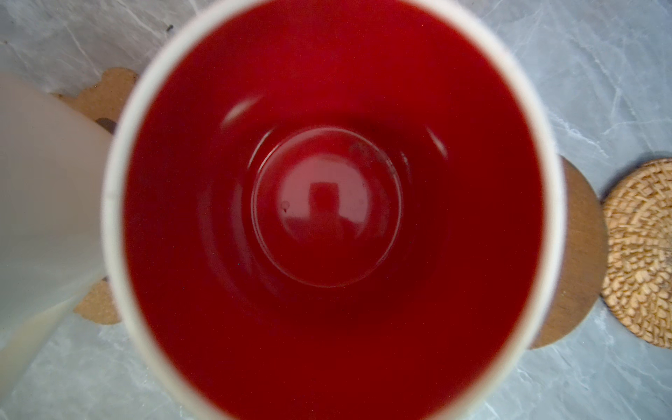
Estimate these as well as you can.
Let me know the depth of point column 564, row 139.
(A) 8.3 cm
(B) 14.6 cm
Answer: B
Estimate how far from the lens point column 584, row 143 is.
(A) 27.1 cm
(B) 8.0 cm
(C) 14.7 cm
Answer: C
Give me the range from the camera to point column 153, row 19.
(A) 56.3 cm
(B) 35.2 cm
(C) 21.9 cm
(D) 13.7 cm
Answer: D
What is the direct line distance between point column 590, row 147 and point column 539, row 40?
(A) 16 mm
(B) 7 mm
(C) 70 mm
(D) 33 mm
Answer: C
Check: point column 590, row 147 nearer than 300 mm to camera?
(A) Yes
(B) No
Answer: A
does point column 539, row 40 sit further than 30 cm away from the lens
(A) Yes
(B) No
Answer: B
